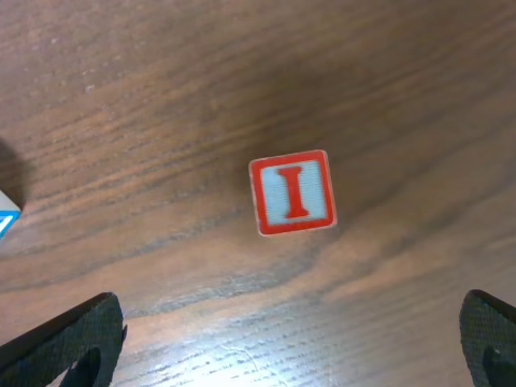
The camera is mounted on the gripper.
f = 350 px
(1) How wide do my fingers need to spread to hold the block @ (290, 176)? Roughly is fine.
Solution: 29 mm
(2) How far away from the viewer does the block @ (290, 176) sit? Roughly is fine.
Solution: 131 mm
